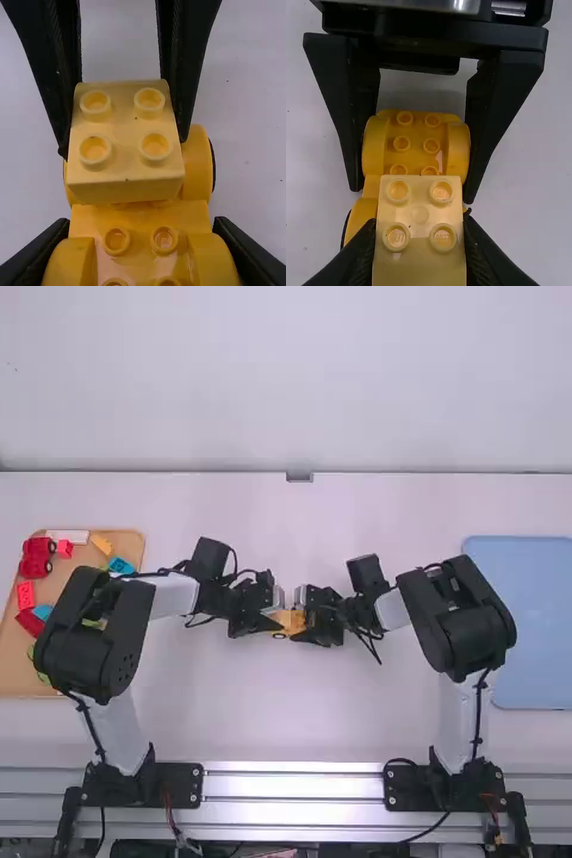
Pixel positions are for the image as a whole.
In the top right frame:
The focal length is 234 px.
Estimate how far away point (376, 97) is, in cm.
14.6
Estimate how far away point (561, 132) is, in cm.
16.5
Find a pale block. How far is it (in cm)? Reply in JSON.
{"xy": [420, 200], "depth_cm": 8.8}
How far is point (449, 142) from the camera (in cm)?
11.7
